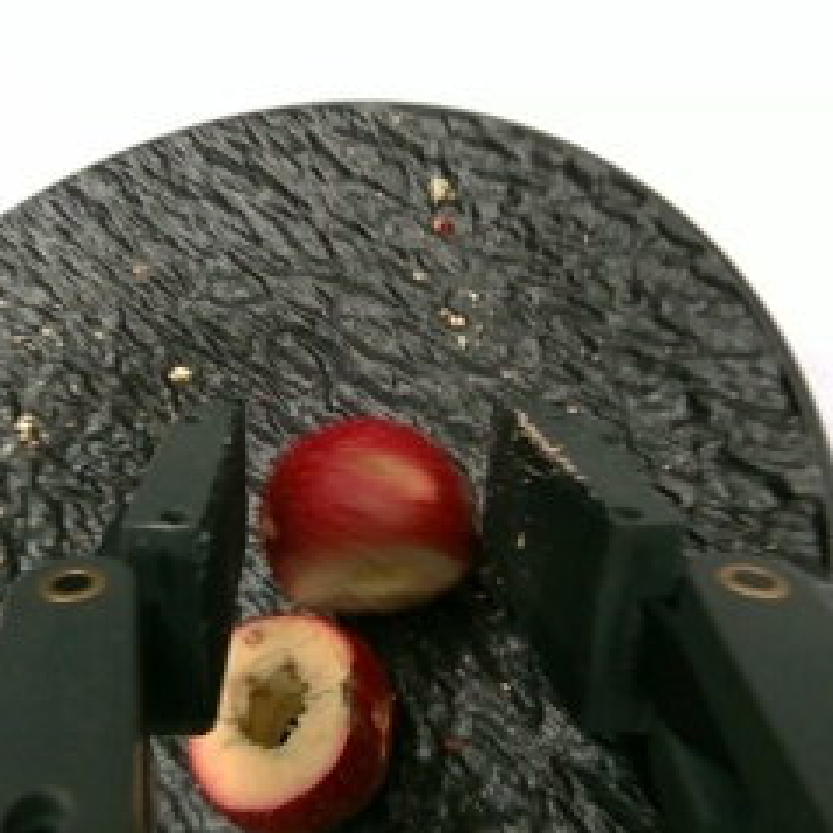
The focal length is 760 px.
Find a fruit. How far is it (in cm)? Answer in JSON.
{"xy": [369, 509], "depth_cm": 8.9}
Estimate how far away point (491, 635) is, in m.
0.113
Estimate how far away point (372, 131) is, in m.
0.175
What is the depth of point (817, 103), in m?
0.167
